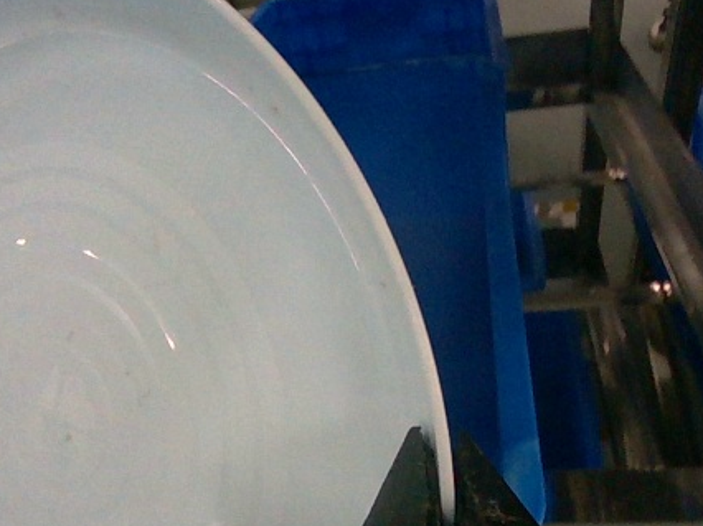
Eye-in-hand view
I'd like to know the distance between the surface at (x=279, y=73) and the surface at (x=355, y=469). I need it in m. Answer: 0.058m.
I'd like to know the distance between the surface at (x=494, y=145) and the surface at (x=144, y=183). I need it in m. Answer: 0.375m.
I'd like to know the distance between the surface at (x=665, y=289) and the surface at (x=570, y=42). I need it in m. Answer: 0.484m.
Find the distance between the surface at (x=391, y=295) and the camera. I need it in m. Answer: 0.086m.
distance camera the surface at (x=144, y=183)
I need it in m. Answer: 0.122m.
